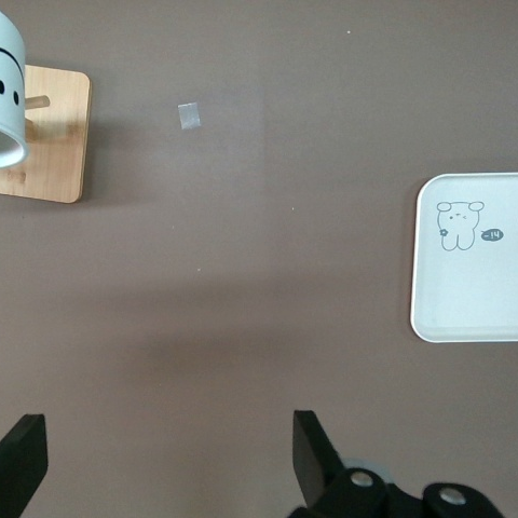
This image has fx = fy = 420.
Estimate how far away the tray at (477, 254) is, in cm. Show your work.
Real size ≈ 21.9 cm
Edges: (475, 174), (475, 341)
Size in pixels = 341 - 174 = 167 px
Depth = focal length × real size / size in pixels = 420 × 21.9 / 167 = 55.1 cm
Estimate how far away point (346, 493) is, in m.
0.099
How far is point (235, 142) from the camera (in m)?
0.522
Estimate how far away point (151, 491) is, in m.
0.600
